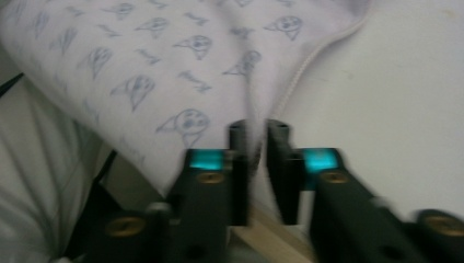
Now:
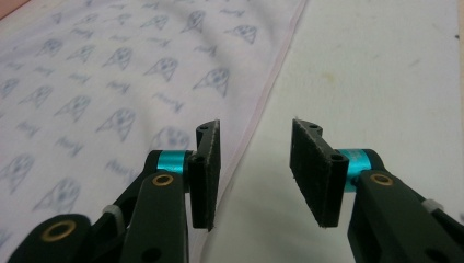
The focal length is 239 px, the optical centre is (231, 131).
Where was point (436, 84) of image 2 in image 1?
out of view
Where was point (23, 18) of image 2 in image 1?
out of view
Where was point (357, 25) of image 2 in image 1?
out of view
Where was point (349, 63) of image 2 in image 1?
out of view
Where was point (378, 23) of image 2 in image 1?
out of view
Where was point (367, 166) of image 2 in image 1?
on the gripper
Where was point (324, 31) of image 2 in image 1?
out of view
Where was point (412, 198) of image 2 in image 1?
on the gripper
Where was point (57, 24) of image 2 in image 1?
out of view
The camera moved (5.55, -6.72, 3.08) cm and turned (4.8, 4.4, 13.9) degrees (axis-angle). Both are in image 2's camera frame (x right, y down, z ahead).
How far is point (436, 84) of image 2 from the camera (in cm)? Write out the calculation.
Match in image 1: out of view, so can't triangulate
Estimated depth ≈ 14.0 cm
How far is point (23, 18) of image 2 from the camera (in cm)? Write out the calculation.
Match in image 1: out of view, so can't triangulate
Estimated depth ≈ 33.9 cm
